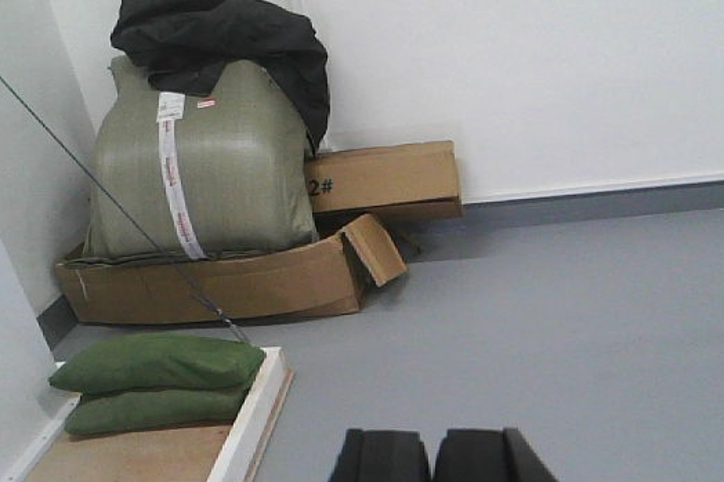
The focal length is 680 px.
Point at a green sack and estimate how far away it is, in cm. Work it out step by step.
Location: (160, 358)
Edge pixels: (60, 366), (263, 357)
Apparent size = √((263 - 60)² + (366 - 357)²) = 203 px
Real size ≈ 46.4 cm
Depth = focal length · real size / apparent size = 680 · 46.4 / 203 = 155.4 cm
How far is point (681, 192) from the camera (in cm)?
239.2
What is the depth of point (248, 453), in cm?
146.4
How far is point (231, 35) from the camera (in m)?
1.953
